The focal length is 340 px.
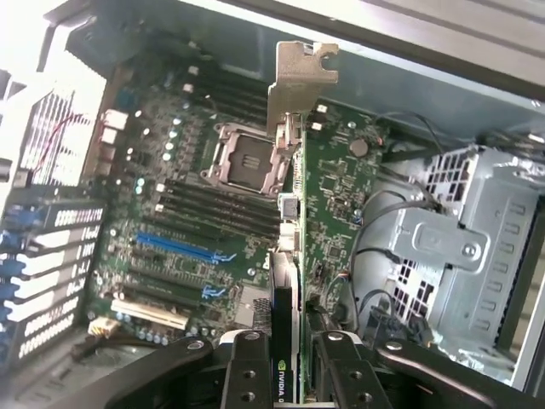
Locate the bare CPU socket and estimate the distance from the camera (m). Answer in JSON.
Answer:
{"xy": [243, 157], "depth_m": 0.382}

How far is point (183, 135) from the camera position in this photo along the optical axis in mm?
382

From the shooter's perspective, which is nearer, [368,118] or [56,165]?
[56,165]

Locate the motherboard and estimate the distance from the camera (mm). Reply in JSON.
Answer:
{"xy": [188, 214], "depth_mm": 382}

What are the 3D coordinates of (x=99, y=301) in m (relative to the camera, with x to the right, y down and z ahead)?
(-0.200, 0.108, 0.386)

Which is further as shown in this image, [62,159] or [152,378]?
[62,159]

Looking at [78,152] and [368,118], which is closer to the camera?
[78,152]

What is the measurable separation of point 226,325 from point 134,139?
0.239m

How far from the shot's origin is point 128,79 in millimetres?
360

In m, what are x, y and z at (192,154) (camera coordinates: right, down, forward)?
(-0.090, -0.061, 0.381)

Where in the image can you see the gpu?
(294, 231)

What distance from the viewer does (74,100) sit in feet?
0.978

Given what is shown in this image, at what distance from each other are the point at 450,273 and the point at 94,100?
0.385m

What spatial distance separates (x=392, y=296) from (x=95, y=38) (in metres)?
0.400

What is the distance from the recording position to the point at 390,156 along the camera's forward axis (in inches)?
15.72

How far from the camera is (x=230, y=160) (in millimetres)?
381

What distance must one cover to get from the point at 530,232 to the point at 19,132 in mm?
438

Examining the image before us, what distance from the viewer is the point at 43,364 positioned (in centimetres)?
30.8

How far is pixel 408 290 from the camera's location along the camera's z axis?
1.206 ft

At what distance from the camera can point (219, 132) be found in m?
0.382

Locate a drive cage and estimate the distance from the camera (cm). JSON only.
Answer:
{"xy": [464, 247], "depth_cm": 31.2}
